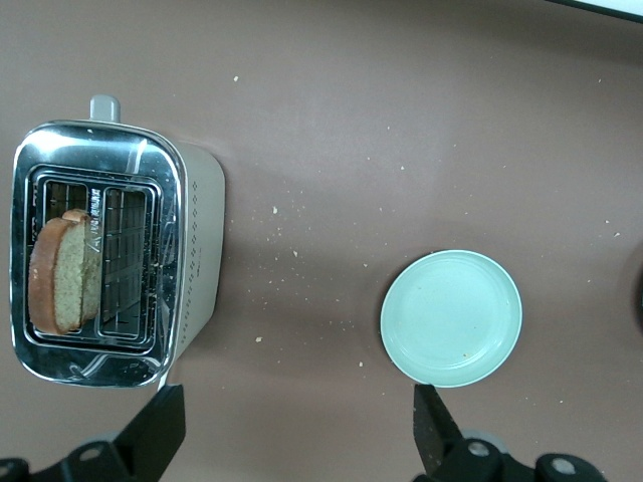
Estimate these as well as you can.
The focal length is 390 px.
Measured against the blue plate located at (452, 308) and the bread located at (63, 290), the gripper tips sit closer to the bread.
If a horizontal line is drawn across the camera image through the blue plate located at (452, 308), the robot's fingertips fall below it.
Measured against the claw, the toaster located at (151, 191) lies left.
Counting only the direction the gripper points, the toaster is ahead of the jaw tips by 0.187 meters.
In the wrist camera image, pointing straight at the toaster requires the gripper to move up.
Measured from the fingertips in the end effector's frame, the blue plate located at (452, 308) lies 0.191 meters right, 0.062 meters down and 0.383 meters forward.
